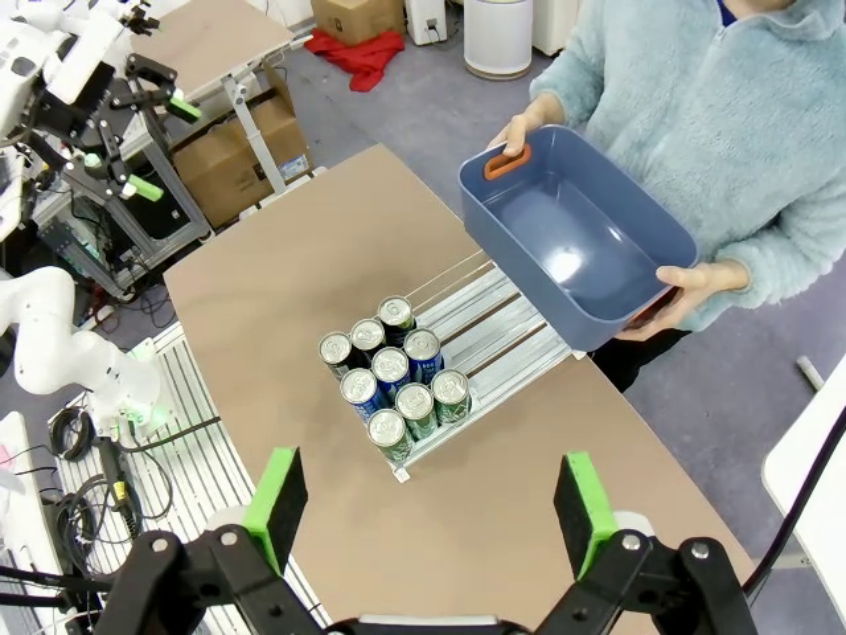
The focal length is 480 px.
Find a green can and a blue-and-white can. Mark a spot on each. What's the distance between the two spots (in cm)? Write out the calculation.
Green can: pixel (415, 402), depth ≈ 63.9 cm
Blue-and-white can: pixel (360, 389), depth ≈ 65.3 cm
Difference across the image ≈ 7.9 cm
Depth difference = 65.3 − 63.9 = 1.4 cm
Total distance = √(difference across the image² + depth difference²) = √(7.9² + 1.4²) = 8.0 cm
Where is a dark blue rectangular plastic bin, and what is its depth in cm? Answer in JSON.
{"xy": [559, 217], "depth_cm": 64.3}
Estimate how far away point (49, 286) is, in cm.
68.8
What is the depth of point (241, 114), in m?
1.70
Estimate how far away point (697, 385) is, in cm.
163.1
